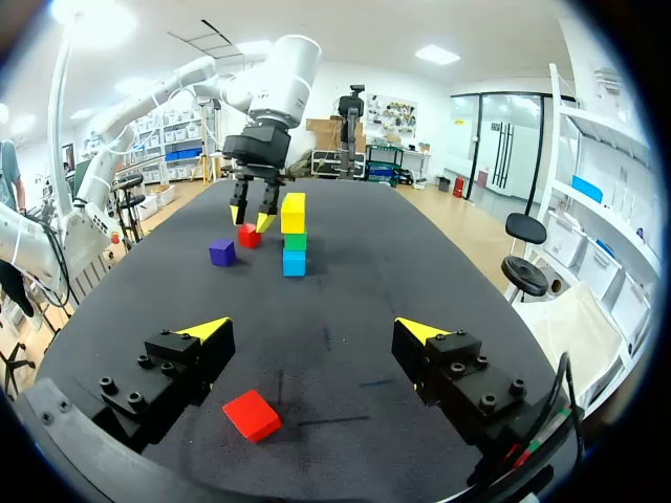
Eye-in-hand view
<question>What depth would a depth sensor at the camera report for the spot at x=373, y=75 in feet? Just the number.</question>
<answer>11.9</answer>
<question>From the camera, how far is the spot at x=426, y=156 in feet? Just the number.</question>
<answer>14.3</answer>
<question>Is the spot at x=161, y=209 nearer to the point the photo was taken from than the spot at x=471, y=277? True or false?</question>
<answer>False</answer>
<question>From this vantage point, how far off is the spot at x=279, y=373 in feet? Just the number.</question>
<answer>0.6</answer>
